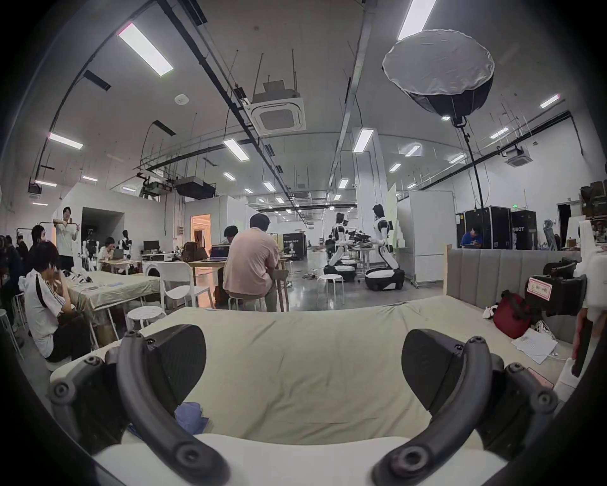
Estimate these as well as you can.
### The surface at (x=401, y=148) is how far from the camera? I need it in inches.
242.7 inches.

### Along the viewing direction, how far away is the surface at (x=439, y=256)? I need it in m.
2.741 meters.

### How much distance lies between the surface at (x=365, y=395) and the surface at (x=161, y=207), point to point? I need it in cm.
844.8 centimeters.

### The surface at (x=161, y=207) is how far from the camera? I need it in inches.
231.6 inches.

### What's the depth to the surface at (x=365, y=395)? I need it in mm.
374 millimeters.

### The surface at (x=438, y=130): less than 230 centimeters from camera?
No.

